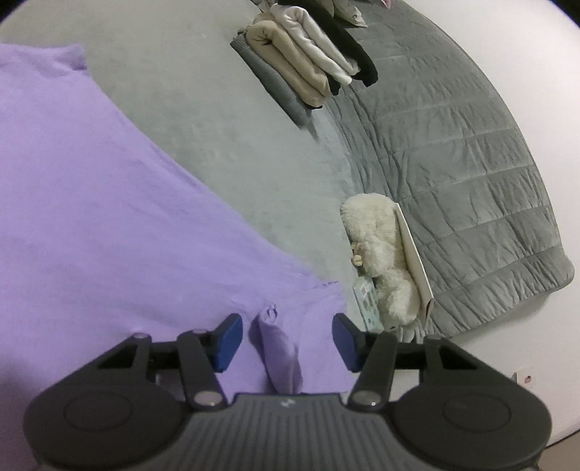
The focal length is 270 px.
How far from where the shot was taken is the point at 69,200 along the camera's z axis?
0.09m

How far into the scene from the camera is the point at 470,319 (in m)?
0.56

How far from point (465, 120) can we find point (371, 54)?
41.2cm

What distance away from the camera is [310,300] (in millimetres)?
228

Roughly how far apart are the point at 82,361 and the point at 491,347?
3.081 ft

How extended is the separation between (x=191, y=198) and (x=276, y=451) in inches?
5.50

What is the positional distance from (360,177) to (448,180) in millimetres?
257

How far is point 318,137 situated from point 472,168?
0.47 meters

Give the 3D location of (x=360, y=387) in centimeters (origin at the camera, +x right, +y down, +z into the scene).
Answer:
(1.8, 3.4, 6.2)

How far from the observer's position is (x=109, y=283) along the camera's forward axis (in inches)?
3.75

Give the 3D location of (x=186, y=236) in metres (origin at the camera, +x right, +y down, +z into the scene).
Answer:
(-0.055, -0.010, 0.140)

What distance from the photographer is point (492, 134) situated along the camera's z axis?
60.1 centimetres

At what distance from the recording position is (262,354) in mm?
162

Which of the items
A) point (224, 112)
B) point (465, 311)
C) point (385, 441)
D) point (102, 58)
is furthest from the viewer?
point (465, 311)

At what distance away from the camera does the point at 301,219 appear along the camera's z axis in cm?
30.2

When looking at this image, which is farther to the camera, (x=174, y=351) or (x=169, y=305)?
(x=169, y=305)

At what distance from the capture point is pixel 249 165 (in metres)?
0.24

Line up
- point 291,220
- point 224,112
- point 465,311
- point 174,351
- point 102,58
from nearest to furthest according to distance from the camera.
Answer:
point 174,351
point 102,58
point 224,112
point 291,220
point 465,311

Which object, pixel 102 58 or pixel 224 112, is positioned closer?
pixel 102 58

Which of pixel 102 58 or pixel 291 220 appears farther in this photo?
pixel 291 220

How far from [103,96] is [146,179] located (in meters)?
0.06

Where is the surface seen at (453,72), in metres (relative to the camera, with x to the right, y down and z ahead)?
(0.581, -0.645, 0.655)

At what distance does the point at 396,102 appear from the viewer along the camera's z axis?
27.65 inches
